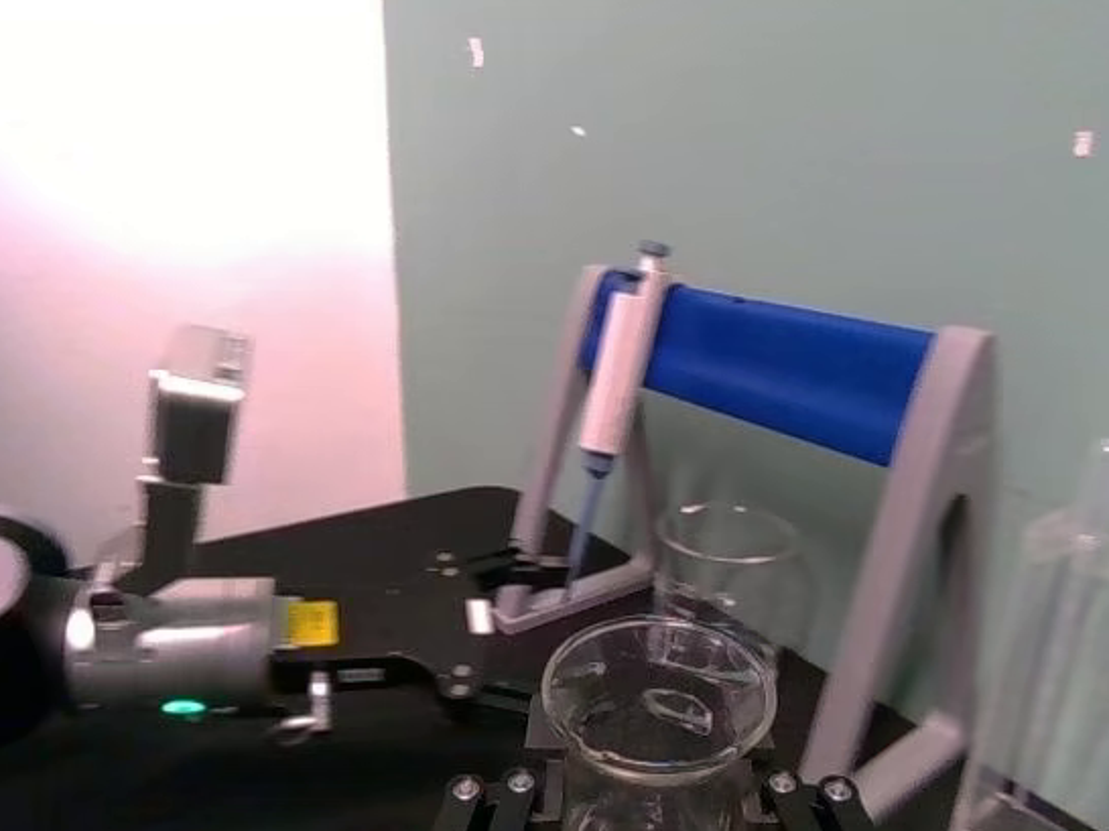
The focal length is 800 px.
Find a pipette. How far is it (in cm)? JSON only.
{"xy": [628, 334], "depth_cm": 50.1}
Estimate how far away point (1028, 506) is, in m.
0.447
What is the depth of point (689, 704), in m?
0.175
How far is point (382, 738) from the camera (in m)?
0.483
